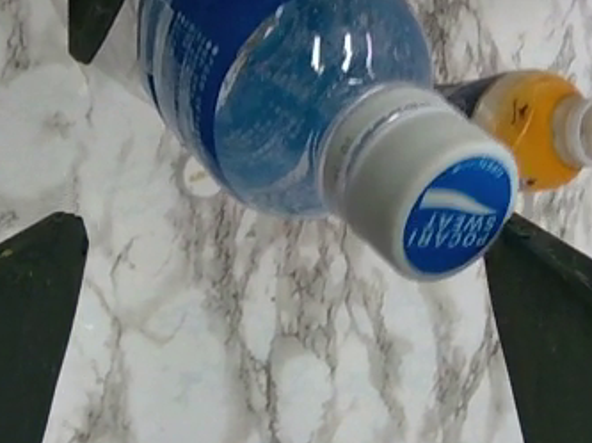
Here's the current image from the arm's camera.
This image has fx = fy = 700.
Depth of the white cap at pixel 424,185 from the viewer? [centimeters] 11.6 cm
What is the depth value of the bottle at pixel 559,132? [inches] 12.6 in
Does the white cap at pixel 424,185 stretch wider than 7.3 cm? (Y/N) N
